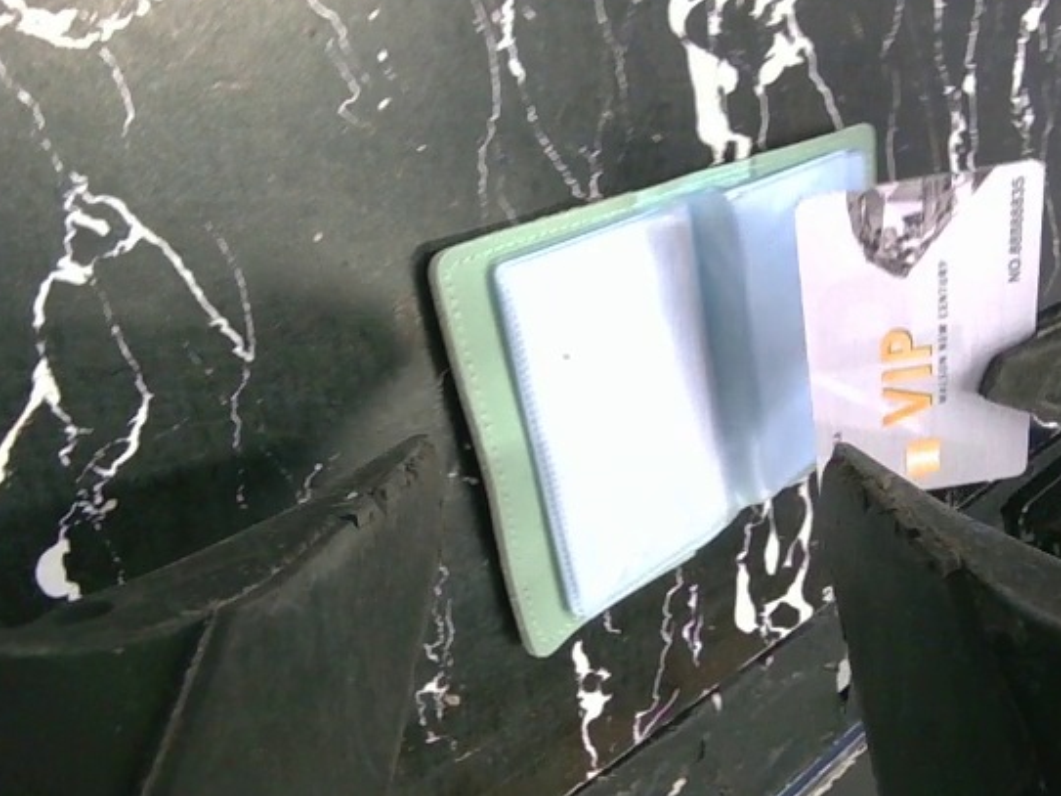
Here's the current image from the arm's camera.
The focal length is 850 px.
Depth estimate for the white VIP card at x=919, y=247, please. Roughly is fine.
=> Looks like 18 centimetres.
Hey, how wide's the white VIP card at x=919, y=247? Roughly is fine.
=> Looks like 5 centimetres.
